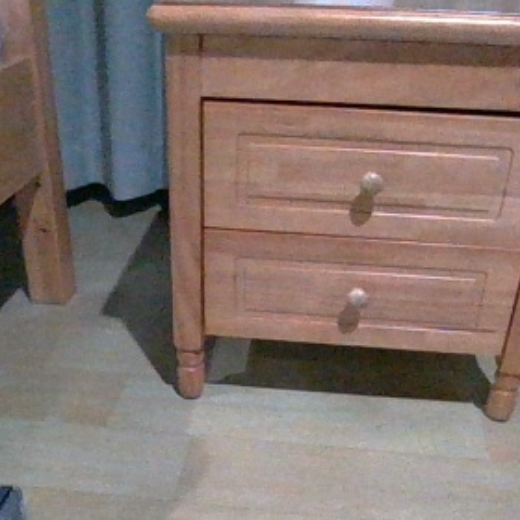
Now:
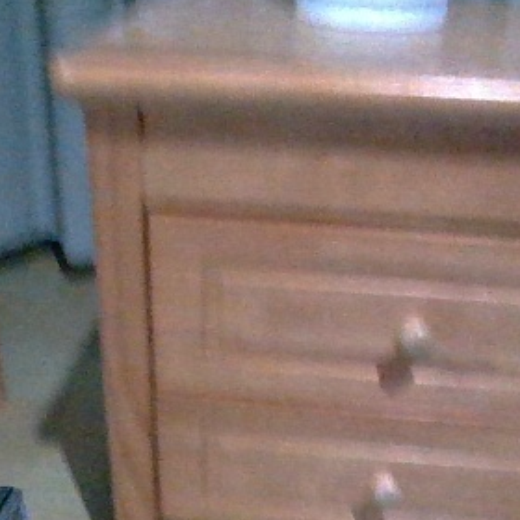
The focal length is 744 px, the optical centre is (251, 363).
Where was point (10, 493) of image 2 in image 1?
on the gripper
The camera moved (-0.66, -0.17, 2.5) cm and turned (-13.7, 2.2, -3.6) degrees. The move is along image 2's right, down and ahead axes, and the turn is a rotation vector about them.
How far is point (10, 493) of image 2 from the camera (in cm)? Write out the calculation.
In image 1: it moves with the camera, so can't triangulate
Estimated depth ≈ 9.8 cm
